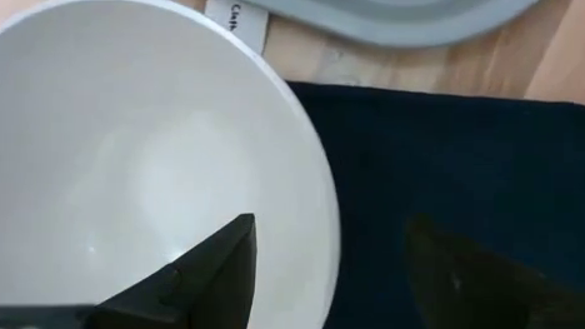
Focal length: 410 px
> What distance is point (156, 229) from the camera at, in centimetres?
19.4
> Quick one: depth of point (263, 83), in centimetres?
12.1
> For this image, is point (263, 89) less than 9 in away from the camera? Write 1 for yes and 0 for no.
1
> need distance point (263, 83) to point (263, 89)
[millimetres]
4
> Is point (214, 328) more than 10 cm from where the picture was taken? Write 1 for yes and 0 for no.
0
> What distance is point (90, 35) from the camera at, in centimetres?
13.6
